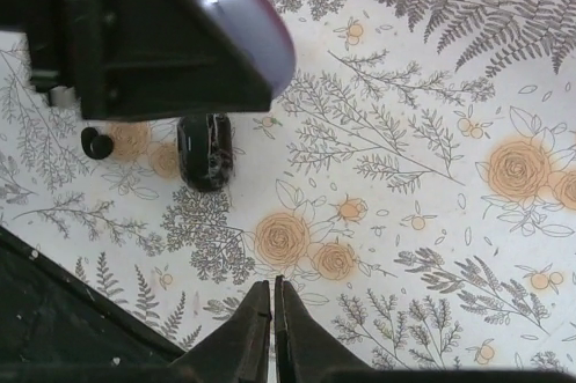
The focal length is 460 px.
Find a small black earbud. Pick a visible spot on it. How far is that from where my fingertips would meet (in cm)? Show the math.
Where the fingertips would meet: pixel (272, 292), depth: about 14.9 cm
Small black earbud: pixel (96, 142), depth: about 34.9 cm
Forward = object depth - fingertip depth = 34.9 - 14.9 = 20.0 cm
Right of the fingertips: about -13.7 cm
Down from the fingertips: about -9.0 cm
Total distance = sqrt(forward^2 + right^2 + down^2) = sqrt(20.0^2 + (-13.7)^2 + (-9.0)^2) = 25.9 cm
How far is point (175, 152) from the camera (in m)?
0.349
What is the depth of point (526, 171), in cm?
31.2
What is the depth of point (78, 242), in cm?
35.5
